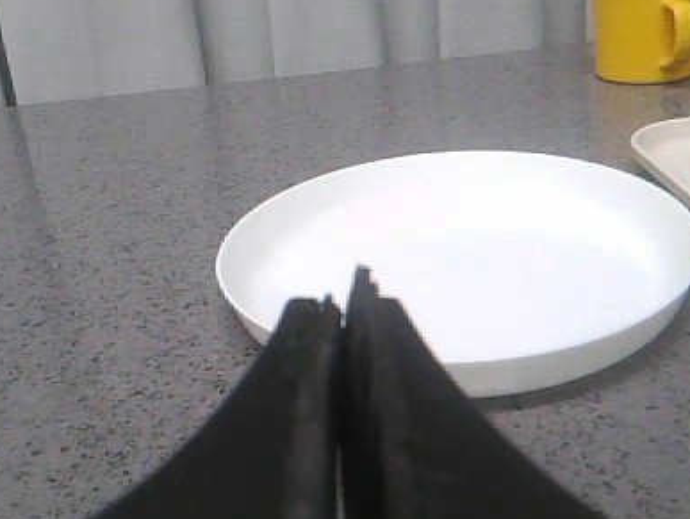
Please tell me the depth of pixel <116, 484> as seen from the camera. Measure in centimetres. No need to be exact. It's about 26 centimetres away.
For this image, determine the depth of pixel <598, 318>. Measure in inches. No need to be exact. Depth: 12 inches.
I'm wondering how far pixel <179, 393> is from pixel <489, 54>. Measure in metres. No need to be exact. I get 0.48 metres.
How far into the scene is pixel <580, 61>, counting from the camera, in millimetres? Its depth is about 646 millimetres.
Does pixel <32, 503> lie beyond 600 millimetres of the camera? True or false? False.
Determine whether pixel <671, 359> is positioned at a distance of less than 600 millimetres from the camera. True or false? True.
